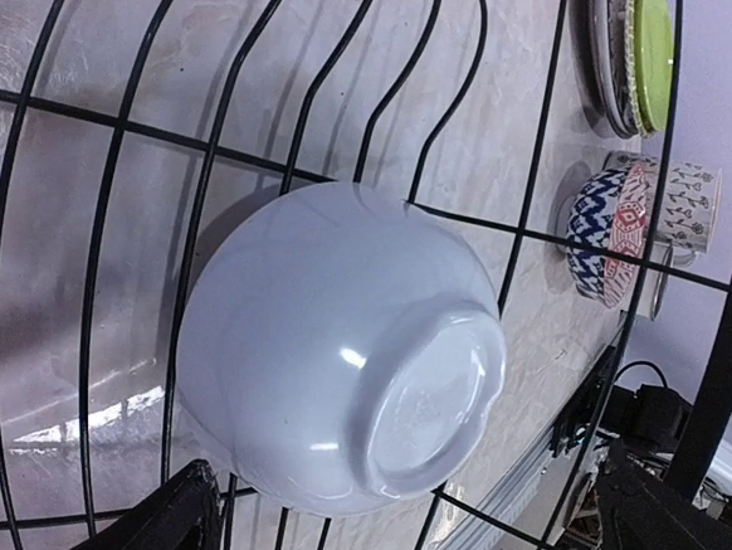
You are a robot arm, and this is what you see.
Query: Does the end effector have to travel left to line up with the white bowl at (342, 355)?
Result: yep
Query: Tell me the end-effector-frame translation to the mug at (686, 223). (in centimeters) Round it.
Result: right: 26, then down: 3, then forward: 27
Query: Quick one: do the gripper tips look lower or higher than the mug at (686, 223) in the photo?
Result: lower
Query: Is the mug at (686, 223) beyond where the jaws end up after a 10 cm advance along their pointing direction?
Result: yep
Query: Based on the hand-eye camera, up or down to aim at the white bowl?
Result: up
